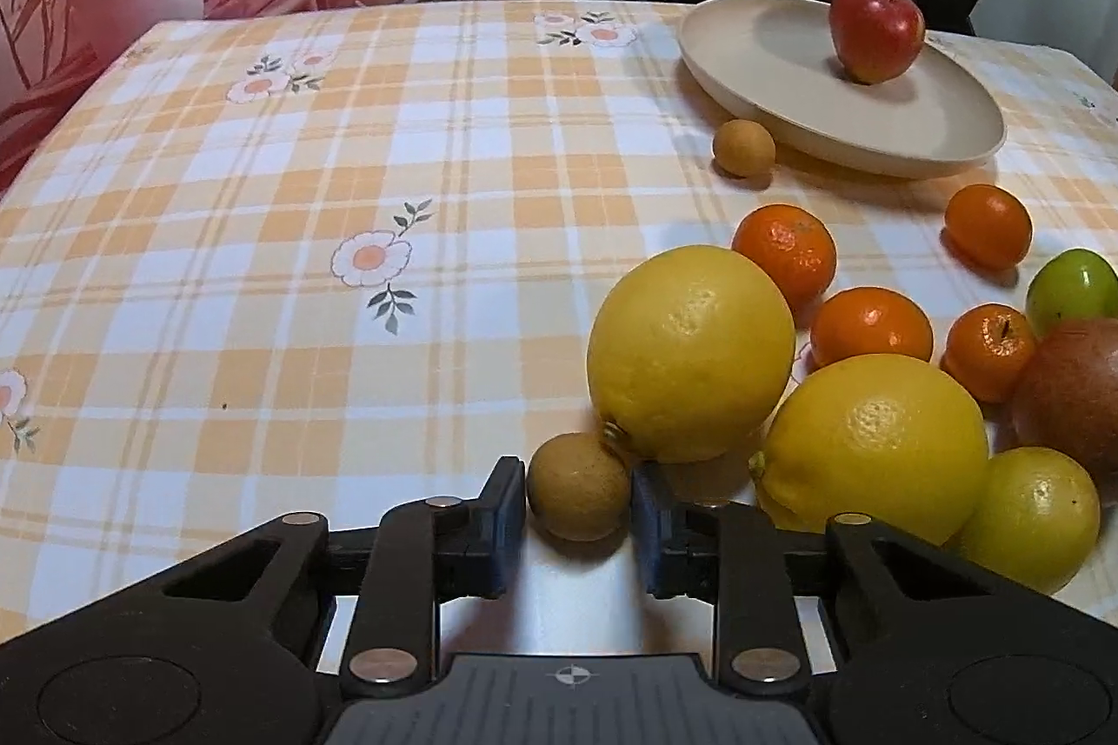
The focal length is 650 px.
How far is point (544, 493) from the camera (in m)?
0.150
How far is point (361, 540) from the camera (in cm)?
9.6
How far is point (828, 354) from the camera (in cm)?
19.1
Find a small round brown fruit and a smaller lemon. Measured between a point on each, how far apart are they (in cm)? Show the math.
Small round brown fruit: at (580, 480), depth ≈ 14.9 cm
Smaller lemon: at (1032, 515), depth ≈ 13.1 cm
Offset in the image plane ≈ 11.7 cm
Depth offset = 14.9 − 13.1 = 1.8 cm
Total distance = √(offset in the image plane² + depth offset²) = √(11.7² + 1.8²) = 11.8 cm
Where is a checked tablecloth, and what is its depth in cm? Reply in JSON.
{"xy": [328, 167], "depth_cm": 27.6}
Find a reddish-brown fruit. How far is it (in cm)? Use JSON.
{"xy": [1097, 397], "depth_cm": 14.4}
